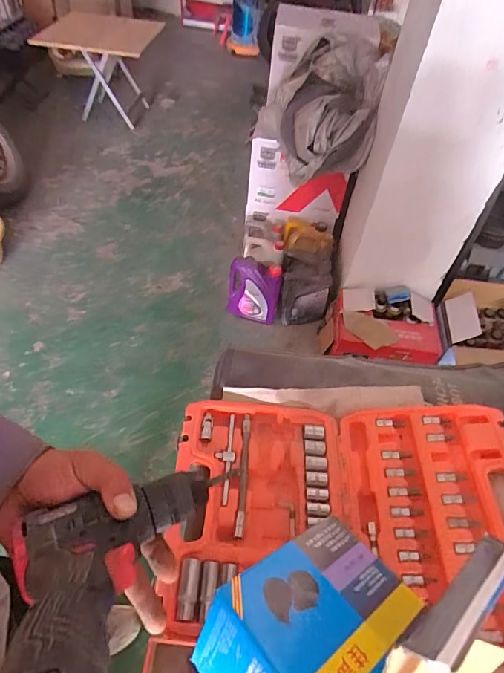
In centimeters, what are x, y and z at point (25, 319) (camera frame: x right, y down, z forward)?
(-99.5, -7.4, 181.7)

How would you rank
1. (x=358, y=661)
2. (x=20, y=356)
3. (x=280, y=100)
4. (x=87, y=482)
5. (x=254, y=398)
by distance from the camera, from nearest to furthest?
(x=358, y=661) → (x=87, y=482) → (x=254, y=398) → (x=280, y=100) → (x=20, y=356)

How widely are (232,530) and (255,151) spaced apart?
172.3 cm

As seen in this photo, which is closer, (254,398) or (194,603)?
(194,603)

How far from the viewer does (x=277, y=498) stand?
1.575 feet

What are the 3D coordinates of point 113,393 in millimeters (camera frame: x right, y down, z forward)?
(-553, 226, 1648)

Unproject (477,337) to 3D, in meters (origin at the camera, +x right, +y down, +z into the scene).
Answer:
(0.892, 0.004, 1.636)

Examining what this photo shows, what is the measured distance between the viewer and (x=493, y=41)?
103.9 cm

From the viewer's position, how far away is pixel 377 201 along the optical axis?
160.9 centimetres

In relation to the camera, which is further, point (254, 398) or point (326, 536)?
point (254, 398)

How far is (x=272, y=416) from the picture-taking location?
0.540m

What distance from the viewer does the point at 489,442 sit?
48.4cm

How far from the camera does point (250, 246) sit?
194.2cm

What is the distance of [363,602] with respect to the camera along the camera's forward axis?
0.314 metres

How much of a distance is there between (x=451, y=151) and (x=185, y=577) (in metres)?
1.484

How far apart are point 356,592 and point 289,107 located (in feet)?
4.956

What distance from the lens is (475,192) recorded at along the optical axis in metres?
1.448

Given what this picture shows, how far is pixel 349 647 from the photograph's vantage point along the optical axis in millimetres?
281

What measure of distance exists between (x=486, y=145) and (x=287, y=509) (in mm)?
1370

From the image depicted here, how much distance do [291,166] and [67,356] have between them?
121.7 centimetres

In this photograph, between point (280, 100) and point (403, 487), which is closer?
point (403, 487)

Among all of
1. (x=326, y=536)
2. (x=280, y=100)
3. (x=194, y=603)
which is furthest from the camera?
(x=280, y=100)

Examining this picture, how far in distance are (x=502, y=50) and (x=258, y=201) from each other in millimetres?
1129
